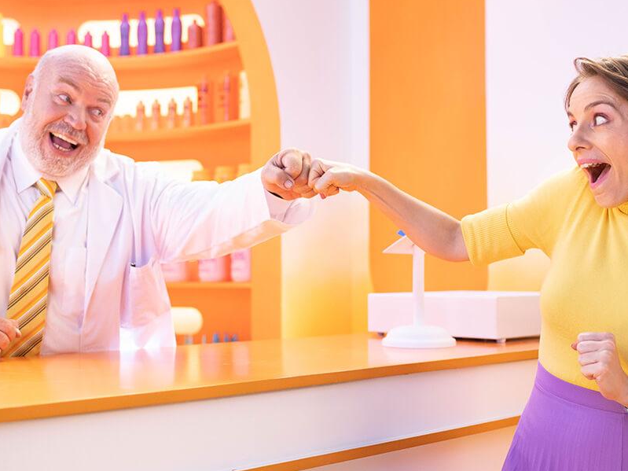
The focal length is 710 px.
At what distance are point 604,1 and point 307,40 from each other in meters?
1.47

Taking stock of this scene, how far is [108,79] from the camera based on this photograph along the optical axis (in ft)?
6.61

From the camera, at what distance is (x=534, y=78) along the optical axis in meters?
2.65

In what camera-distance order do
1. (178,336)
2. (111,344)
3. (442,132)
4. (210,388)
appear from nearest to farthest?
1. (210,388)
2. (111,344)
3. (442,132)
4. (178,336)

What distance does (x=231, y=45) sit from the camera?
393cm

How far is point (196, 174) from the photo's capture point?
4044 mm

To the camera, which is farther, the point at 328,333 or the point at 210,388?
the point at 328,333

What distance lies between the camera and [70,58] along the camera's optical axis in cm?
197

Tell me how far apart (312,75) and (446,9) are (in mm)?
713

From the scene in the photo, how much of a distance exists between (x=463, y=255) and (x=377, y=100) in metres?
2.04

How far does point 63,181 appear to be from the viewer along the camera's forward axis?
77.1 inches

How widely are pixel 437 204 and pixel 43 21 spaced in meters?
2.95

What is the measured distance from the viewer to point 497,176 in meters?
2.78

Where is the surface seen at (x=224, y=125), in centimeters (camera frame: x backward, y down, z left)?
(-395, -61, 50)

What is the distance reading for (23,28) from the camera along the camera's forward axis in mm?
4518

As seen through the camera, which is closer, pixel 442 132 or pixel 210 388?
pixel 210 388

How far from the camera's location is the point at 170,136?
4.19 metres

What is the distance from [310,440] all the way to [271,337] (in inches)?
79.4

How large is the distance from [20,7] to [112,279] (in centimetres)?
326

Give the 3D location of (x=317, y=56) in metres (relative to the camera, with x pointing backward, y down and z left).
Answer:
(-3.50, -0.88, -0.02)

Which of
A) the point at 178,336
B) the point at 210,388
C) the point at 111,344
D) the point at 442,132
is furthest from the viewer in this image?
the point at 178,336

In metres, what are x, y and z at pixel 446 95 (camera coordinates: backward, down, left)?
(-3.11, -0.61, -0.58)

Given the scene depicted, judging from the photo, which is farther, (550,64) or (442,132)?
(442,132)
